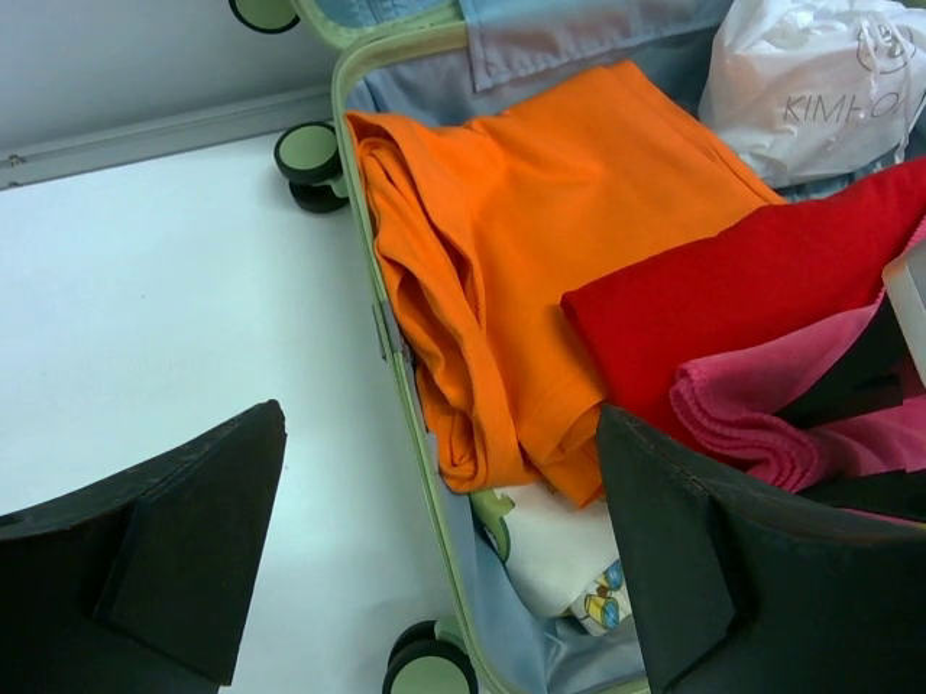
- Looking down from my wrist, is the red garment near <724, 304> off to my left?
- no
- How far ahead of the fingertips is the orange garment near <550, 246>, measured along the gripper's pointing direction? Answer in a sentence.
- The axial distance from the jaws to the orange garment near <550, 246> is 22 cm.
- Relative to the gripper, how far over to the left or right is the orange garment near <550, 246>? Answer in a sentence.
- The sideways correction needed to align the end effector with the orange garment near <550, 246> is 6 cm right.
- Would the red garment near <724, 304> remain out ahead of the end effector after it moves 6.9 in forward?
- no
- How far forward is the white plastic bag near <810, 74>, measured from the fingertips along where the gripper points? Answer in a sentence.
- Depth-wise, along the approach, the white plastic bag near <810, 74> lies in front of the fingers by 28 cm.
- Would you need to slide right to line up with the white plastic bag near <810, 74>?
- yes
